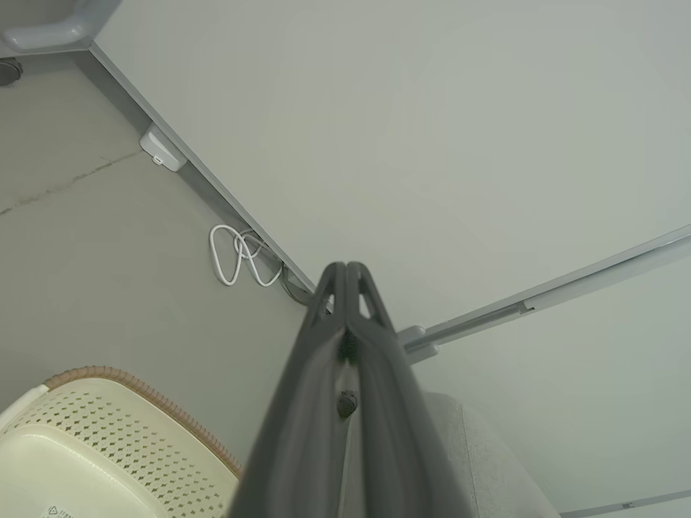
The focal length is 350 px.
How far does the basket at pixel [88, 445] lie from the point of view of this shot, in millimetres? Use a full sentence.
From the lens, the basket at pixel [88, 445] is about 410 mm away.
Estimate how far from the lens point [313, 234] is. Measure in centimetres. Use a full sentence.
The distance between the lens and point [313, 234] is 80.4 cm.
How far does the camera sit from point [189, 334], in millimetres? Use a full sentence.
The estimated depth of point [189, 334] from the camera is 631 mm.
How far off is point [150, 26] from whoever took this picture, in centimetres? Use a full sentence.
Point [150, 26] appears at a camera distance of 60.3 cm.
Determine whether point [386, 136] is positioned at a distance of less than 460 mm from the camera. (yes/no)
no
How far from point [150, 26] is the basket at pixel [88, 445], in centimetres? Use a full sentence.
The straight-line distance between the basket at pixel [88, 445] and point [150, 26] is 65.8 cm.
